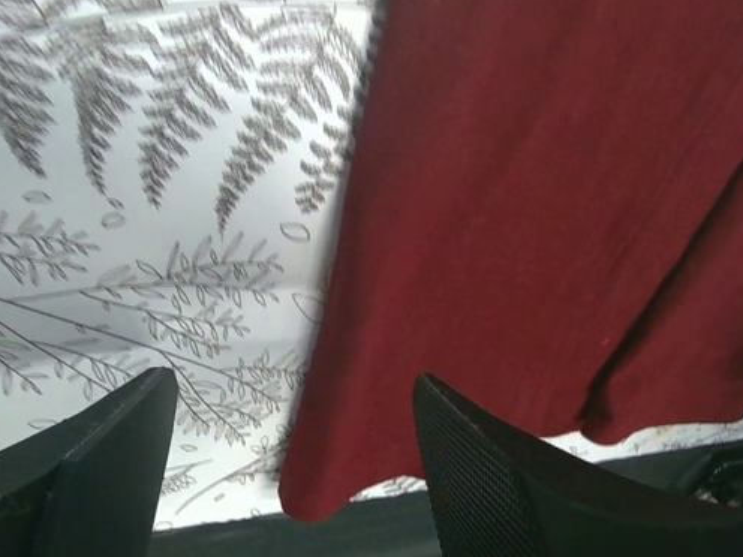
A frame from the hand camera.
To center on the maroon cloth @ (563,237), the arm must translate right.
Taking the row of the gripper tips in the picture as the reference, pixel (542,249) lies above it.
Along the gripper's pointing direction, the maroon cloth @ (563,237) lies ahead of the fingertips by 5.6cm.
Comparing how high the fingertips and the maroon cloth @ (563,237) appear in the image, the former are lower.
